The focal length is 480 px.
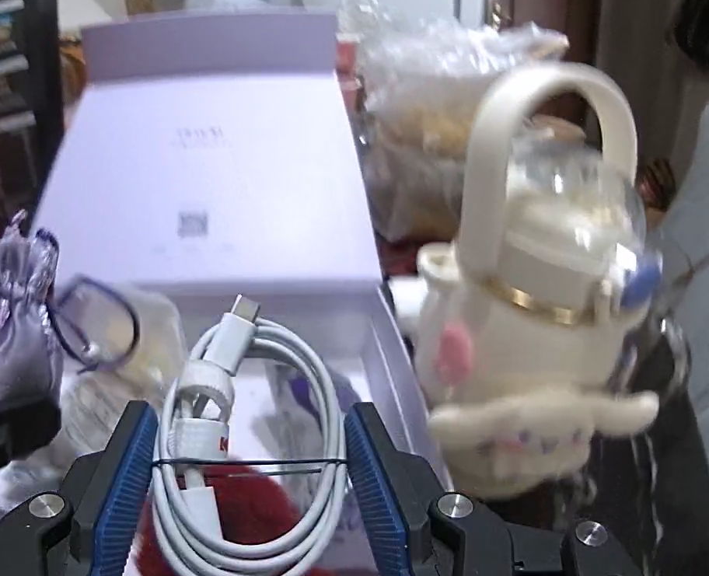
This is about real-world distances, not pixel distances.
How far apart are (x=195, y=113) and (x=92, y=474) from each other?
1.047ft

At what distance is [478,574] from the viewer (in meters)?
0.06

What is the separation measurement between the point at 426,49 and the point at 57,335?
35.1 centimetres

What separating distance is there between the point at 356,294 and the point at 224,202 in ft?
0.34

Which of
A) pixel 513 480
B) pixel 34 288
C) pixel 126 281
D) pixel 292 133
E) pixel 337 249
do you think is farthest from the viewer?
pixel 292 133

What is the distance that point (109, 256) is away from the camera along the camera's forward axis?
259 millimetres

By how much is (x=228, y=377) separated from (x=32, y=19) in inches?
13.94

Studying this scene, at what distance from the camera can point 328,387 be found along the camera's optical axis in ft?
0.41

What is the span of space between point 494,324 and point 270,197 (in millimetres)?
179

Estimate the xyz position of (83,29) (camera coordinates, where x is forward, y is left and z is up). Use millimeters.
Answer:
(316, 219, 225)

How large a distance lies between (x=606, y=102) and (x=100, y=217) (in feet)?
0.95

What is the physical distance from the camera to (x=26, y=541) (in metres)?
0.06

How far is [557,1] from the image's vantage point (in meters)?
2.94

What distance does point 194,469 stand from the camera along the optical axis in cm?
10.4

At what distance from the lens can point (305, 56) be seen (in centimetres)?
37.7

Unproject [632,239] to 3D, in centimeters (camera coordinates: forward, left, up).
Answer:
(15.7, -10.5, 1.7)

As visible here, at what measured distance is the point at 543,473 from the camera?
0.18 meters

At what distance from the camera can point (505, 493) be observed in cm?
21.8

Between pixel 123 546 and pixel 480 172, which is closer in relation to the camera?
pixel 123 546

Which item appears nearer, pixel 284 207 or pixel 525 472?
pixel 525 472

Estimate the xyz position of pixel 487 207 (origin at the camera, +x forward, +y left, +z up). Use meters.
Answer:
(0.161, -0.047, 0.027)

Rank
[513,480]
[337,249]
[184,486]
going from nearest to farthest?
[184,486]
[513,480]
[337,249]

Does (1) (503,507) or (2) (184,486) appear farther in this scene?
(1) (503,507)
